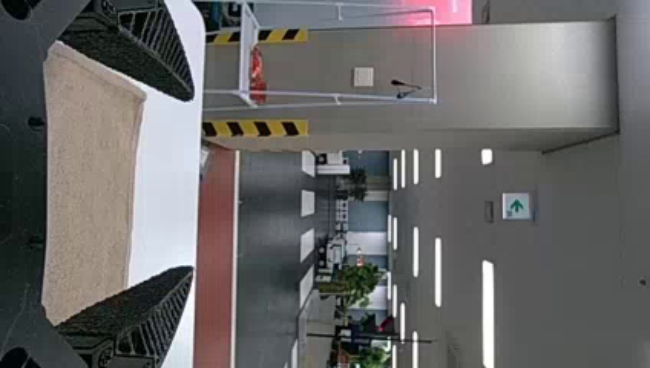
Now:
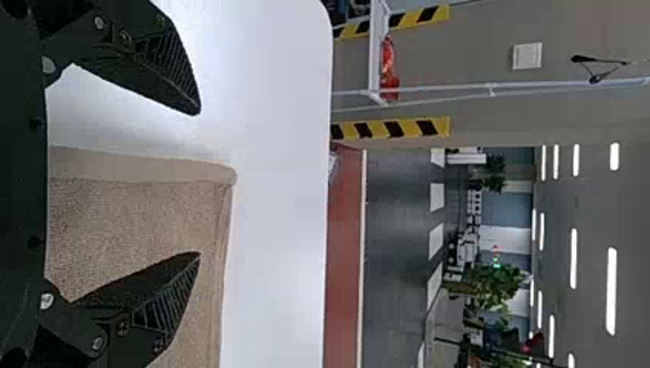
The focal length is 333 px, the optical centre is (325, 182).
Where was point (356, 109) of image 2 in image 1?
[229, 109]
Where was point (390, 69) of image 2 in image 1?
[258, 75]
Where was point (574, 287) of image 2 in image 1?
[416, 276]
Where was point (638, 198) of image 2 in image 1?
[451, 198]
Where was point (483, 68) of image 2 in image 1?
[333, 82]
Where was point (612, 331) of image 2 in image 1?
[439, 305]
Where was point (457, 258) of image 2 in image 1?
[327, 261]
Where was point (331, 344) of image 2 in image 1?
[205, 338]
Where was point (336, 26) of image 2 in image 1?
[210, 32]
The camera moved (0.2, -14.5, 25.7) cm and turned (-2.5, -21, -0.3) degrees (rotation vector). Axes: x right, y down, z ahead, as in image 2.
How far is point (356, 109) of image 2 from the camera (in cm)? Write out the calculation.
Match in image 1: (229, 109)
Lens distortion: small
With the camera's turn undone = (229, 109) rotated by (2.5, 21, 0.3) degrees = (354, 96)
Disparity in y = 96 − 109 = -13 px
Pixels from centre = 96 − 182 = -86 px
Depth = (focal length × move down − pixels from centre × move ahead) / disparity = (333 × (-14.5) − (-86) × 25.7) / (-13) = (-4828.5 − (-2210.2)) / (-13) = -2618.3 / (-13) = 201.4 cm
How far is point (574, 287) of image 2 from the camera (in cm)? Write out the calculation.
Match in image 1: (416, 276)
Lens distortion: small
With the camera's turn undone = (416, 276) rotated by (2.5, 21, 0.3) degrees = (566, 278)
Disparity in y = 278 − 287 = -9 px, too small to triangulate
Estimated depth ≈ 670.9 cm
